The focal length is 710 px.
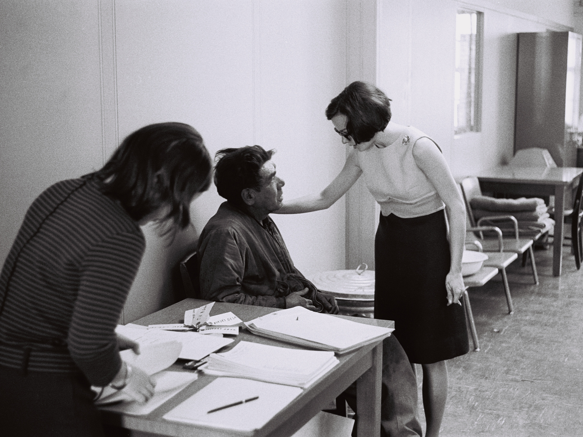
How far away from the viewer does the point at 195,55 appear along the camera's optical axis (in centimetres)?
301

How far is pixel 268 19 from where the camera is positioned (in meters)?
3.59

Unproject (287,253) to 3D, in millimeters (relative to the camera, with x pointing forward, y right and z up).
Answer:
(3033, -17, -151)

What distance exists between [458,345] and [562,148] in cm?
634

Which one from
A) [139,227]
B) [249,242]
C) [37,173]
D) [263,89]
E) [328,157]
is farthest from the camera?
[328,157]

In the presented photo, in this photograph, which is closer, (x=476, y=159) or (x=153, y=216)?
(x=153, y=216)

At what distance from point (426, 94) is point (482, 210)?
1190 mm

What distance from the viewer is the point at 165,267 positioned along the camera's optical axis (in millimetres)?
2906

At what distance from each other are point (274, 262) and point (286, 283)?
100 millimetres

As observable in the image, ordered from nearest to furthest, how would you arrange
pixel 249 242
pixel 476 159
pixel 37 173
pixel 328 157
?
pixel 37 173
pixel 249 242
pixel 328 157
pixel 476 159

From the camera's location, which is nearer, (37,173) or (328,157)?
(37,173)

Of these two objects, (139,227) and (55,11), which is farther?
(55,11)

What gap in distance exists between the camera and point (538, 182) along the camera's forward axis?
651 cm

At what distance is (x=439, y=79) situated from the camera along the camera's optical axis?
5.83 metres

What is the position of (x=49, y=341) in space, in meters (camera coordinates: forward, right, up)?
(1.52, -0.52, -0.27)

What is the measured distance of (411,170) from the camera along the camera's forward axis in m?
2.79

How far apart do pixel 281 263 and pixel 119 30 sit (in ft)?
3.71

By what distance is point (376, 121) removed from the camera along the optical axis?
266cm

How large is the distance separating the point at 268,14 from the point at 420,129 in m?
2.24

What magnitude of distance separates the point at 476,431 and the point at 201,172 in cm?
224

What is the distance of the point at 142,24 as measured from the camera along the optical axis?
8.76ft

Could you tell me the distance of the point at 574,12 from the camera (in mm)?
11952

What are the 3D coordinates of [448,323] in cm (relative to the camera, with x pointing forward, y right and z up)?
(287, 63, -42)
